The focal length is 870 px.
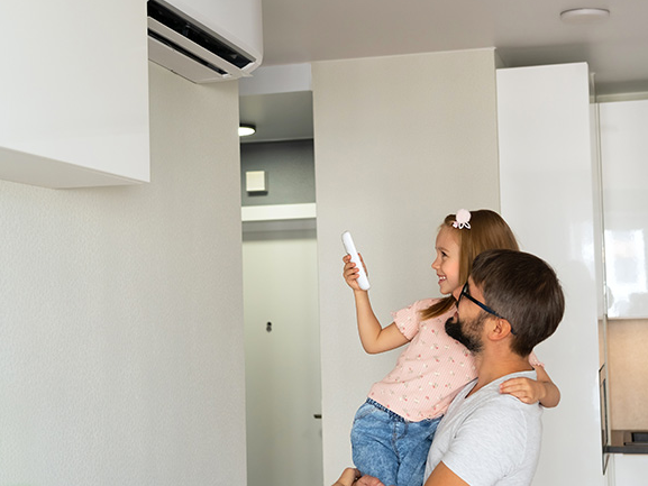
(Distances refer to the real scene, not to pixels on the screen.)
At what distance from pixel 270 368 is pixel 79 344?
9.69ft

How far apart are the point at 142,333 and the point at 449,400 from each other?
788 millimetres

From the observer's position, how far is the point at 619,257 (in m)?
3.91

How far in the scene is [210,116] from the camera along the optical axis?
2650 mm

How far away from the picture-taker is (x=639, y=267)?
12.7ft

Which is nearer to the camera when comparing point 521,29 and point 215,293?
point 215,293

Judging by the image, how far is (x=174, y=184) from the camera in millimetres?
2421

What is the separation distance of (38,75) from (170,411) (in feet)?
3.88

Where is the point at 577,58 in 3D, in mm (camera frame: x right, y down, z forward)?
(1071, -778, 3606)

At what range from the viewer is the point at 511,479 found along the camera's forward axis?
1.60 meters

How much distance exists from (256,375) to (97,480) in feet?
9.54

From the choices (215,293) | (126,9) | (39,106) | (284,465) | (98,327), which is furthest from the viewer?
(284,465)

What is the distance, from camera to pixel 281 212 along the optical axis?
4.70 m

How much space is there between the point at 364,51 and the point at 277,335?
75.2 inches

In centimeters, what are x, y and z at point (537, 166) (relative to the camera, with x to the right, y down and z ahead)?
(84, -30, 339)

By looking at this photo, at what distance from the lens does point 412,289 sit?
3456 millimetres

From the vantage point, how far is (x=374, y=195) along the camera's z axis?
11.6ft

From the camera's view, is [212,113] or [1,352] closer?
[1,352]

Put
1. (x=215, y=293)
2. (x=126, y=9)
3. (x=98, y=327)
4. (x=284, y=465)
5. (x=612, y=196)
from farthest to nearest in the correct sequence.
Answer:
(x=284, y=465)
(x=612, y=196)
(x=215, y=293)
(x=98, y=327)
(x=126, y=9)

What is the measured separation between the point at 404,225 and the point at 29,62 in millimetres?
2304

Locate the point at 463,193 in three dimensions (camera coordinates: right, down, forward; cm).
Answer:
(56, -20, 344)

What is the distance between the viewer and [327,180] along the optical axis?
141 inches

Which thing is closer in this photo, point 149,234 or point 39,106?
point 39,106
